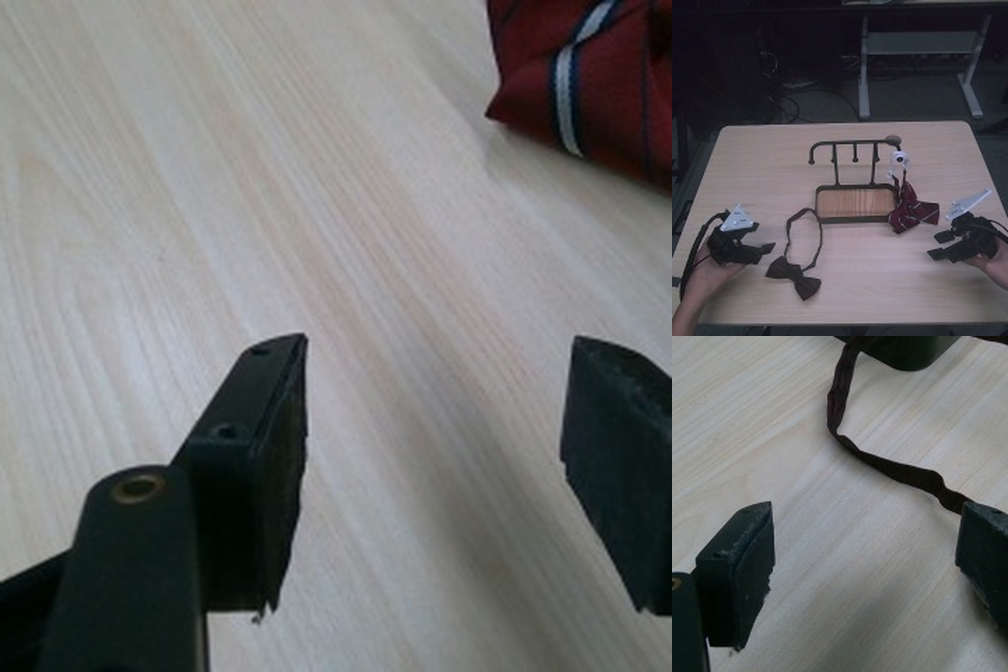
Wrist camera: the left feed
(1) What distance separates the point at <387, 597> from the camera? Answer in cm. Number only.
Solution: 14
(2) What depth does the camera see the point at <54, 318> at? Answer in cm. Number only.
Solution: 18
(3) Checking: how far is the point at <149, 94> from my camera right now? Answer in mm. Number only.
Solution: 200
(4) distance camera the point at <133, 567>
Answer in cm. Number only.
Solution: 6
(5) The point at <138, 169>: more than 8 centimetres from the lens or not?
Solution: Yep
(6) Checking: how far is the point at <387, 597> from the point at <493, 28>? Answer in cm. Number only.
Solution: 14
